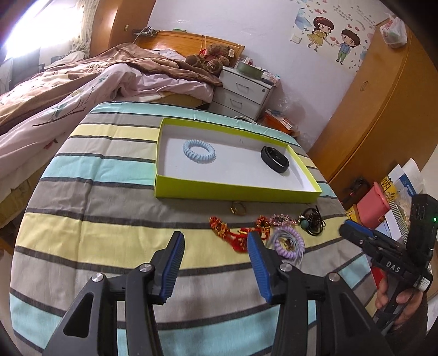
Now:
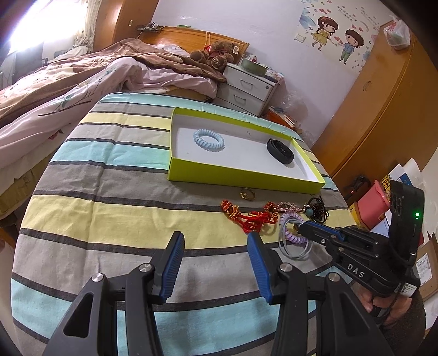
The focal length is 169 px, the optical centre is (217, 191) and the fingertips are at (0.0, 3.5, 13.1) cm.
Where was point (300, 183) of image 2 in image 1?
[295, 194]
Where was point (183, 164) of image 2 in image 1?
[169, 181]
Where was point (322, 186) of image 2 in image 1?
[318, 195]
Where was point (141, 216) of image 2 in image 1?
[128, 236]
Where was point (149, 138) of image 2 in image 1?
[138, 152]
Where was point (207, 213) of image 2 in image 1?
[195, 231]
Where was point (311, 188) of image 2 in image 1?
[307, 198]
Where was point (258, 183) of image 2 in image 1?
[250, 196]
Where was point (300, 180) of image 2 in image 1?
[295, 191]
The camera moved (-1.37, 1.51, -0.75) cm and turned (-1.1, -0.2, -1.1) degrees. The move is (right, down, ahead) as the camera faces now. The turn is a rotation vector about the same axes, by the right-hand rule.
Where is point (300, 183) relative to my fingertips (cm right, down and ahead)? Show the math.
Match in image 1: (295, 194)
Lens distortion: small
With the camera's turn undone = (295, 194) rotated by (1.1, 0.2, 1.1) degrees = (296, 192)
Shift in y = 192 - 183 = 9 px, too small to triangulate
Depth by eye ≈ 25.2 cm
Right of the camera ≈ 13.7 cm
Down from the camera ≈ -1.4 cm
Offset = (right, down, depth) - fingertips = (13.7, -1.4, 25.2) - (0.0, 3.5, 13.1) = (13.7, -4.9, 12.1) cm
Would closing now pinch that exact spot? no
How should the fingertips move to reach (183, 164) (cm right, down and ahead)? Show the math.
Match in image 1: (169, 181)
Lens distortion: too large to triangulate
Depth by eye ≈ 18.2 cm
Right of the camera = (x - centre x) × depth / focal length = (183 - 217) × 18.2 / 169 = -3.7 cm
Down from the camera = (y - centre y) × depth / focal length = (164 - 191) × 18.2 / 169 = -2.9 cm
Offset = (right, down, depth) - fingertips = (-3.7, -2.9, 18.2) - (0.0, 3.5, 13.1) = (-3.7, -6.4, 5.1) cm
Would closing now pinch that exact spot? no
